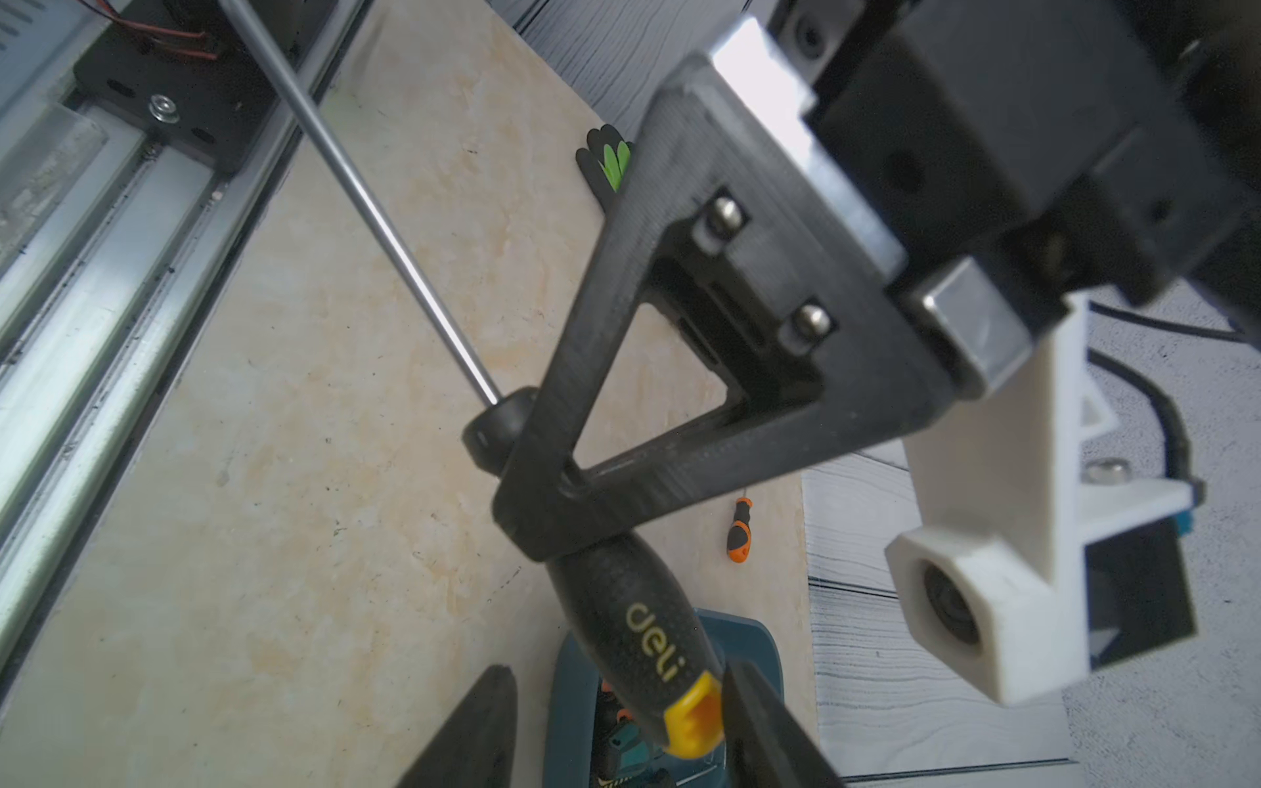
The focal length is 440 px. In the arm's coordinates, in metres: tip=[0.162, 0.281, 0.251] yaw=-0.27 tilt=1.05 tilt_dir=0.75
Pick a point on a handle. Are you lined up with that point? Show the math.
Handle: at (628, 611)
Spot straight below the gripper: (625, 670)
Error right in the image ≈ -0.006 m
Error up in the image ≈ 0.011 m
Image right, in the arm's axes = (cos(yaw), sin(yaw)) = (cos(-0.27), sin(-0.27)) = (0.964, -0.267)
Image up, in the arm's axes = (-sin(yaw), cos(yaw)) = (0.267, 0.964)
Move = error right × image right + error up × image up = -0.006 × (0.964, -0.267) + 0.011 × (0.267, 0.964) = (-0.003, 0.012) m
Goal = tip + move = (0.162, 0.281) + (-0.003, 0.012) = (0.159, 0.293) m
Distance to move = √((-0.003)² + 0.012²) = 0.012 m
Lined up (within 0.02 m)? 0.012 < 0.02, so yes
